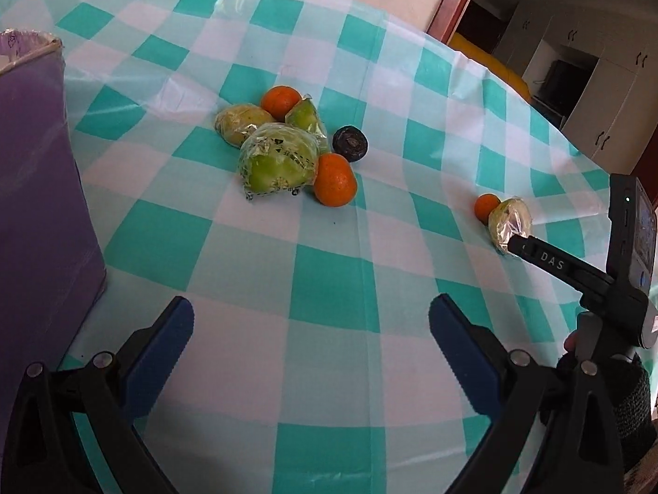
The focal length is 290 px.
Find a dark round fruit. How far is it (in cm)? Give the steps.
Position in the image: (348, 142)
Endpoints: (335, 133), (365, 153)
Size in pixels = √((365 − 335)² + (153 − 133)²) = 36 px
Real size ≈ 3.8 cm
Depth = focal length × real size / size in pixels = 290 × 3.8 / 36 = 30.6 cm
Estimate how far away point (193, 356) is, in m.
0.12
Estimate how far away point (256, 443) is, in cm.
9.6
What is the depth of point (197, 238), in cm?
16.6
